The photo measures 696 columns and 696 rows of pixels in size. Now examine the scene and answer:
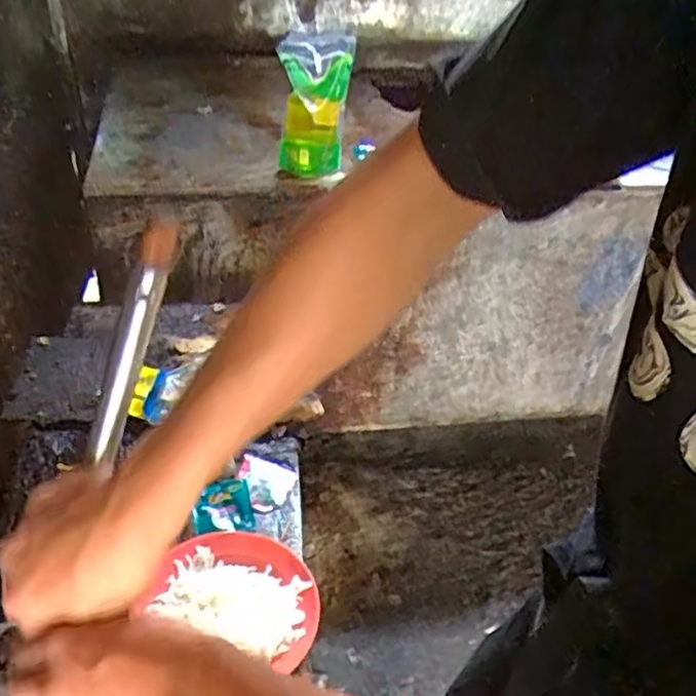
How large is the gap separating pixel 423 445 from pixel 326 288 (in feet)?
4.746

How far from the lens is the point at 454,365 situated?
1.697 m

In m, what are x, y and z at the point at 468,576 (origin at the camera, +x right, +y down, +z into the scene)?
(0.280, 0.531, 1.641)

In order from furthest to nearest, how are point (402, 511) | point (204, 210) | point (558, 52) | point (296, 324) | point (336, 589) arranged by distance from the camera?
1. point (402, 511)
2. point (336, 589)
3. point (204, 210)
4. point (296, 324)
5. point (558, 52)

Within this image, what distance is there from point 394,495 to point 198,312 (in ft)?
2.405

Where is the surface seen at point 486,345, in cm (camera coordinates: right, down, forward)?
(33.1, -0.6, 169.0)

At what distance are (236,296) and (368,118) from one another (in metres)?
0.522

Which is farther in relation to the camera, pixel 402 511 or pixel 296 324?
pixel 402 511

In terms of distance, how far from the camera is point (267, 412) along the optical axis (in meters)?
0.411

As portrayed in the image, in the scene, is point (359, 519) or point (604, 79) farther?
point (359, 519)

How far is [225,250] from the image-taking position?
1.446 meters

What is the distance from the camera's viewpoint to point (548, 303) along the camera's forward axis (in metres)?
1.627

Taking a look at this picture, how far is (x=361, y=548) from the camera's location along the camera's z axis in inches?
65.28

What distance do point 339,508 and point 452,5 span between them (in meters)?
1.668

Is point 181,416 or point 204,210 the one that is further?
point 204,210

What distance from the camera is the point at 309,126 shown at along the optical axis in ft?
4.597

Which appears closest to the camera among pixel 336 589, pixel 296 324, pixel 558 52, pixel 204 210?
pixel 558 52

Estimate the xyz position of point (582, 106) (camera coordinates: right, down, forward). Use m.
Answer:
(0.115, -0.119, 0.347)

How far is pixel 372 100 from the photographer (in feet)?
5.437

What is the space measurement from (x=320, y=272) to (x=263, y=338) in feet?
0.160

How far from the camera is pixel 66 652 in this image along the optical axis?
1.267 feet

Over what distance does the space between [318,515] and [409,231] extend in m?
1.380

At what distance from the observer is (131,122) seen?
4.282ft
